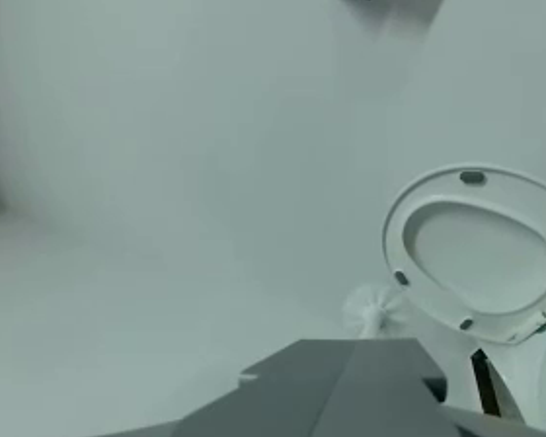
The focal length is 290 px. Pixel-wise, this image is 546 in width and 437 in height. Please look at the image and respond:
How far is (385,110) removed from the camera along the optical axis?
2.238 ft

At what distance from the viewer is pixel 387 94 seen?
664 millimetres

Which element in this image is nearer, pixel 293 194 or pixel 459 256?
pixel 459 256

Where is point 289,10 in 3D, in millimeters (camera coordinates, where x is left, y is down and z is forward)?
(-16, -495, 647)

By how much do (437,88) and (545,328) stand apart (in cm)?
61.8

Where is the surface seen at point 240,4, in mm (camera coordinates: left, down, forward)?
(103, -524, 675)

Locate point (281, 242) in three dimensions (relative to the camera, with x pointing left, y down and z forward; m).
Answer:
(-0.028, 0.081, 0.991)

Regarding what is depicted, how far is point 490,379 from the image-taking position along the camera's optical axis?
2.984 ft

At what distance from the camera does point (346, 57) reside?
656 mm

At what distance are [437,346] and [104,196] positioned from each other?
4.968 feet

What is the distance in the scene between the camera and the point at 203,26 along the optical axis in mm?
730

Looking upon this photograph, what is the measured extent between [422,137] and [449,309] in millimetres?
439

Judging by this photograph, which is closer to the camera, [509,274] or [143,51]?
[509,274]

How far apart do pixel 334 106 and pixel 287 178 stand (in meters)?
0.248

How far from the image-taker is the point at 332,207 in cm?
86.7

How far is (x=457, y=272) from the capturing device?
0.508 m

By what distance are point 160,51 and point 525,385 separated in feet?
4.103

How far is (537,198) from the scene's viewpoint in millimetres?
343

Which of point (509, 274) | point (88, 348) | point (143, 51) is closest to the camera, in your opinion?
point (509, 274)

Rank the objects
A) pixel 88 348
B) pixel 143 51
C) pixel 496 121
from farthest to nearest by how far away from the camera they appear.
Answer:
pixel 88 348
pixel 143 51
pixel 496 121

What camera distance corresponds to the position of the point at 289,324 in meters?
1.099

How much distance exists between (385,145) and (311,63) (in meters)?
0.278

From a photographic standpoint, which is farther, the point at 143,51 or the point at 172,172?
the point at 172,172
